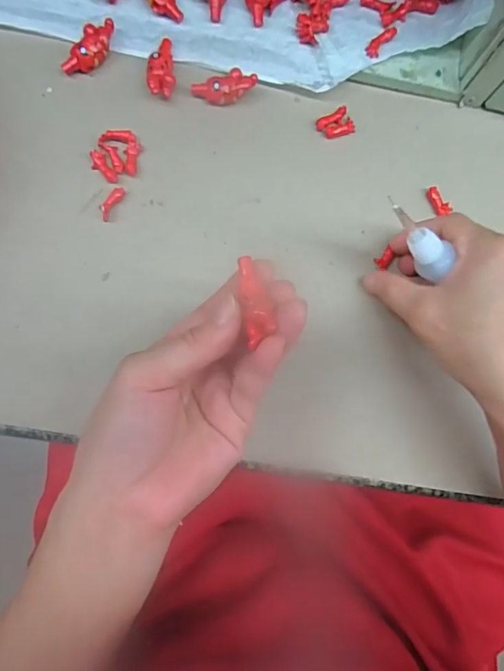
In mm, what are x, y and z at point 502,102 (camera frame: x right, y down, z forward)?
(177, -165, 328)

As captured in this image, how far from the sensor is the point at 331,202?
317 millimetres

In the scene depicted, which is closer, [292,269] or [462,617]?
[292,269]

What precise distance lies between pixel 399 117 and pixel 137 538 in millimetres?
313

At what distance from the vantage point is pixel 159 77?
0.979ft

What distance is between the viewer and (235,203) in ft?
1.001

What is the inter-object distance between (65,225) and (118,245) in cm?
3.5

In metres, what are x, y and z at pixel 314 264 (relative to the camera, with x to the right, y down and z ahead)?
(0.041, -0.047, 0.305)

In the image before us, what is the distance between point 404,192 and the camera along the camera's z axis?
0.324 m

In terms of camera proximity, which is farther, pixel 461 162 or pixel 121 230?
pixel 461 162

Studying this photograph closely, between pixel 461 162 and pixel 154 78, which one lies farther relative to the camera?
pixel 461 162

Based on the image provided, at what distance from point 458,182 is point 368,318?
0.122 metres

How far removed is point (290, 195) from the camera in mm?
312

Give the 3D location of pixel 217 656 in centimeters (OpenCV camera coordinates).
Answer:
(-2.3, 21.4, 30.9)

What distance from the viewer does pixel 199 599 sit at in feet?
1.102

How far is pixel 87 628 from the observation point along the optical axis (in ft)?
0.680

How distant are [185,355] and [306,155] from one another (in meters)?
0.184

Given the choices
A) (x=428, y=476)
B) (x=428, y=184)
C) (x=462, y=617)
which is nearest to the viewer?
(x=428, y=476)

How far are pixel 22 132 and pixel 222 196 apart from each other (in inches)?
5.26

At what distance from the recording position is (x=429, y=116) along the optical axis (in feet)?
1.083

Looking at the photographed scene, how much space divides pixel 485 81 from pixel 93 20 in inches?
10.18

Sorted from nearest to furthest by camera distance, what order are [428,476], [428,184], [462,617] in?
[428,476]
[428,184]
[462,617]

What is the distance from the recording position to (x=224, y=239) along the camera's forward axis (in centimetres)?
30.1
